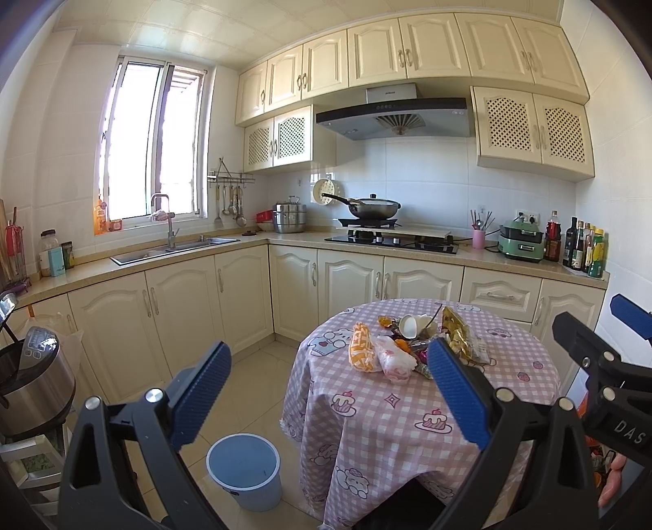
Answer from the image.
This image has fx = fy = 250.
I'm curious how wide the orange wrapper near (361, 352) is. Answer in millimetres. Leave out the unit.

47

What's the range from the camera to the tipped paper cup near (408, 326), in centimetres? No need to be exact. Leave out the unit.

52

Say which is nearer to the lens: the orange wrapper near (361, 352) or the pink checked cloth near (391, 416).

pink checked cloth

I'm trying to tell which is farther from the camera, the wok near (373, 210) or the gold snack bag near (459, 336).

wok

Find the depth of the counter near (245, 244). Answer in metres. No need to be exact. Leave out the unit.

1.48

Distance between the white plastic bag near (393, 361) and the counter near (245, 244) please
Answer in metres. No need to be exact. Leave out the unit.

1.30

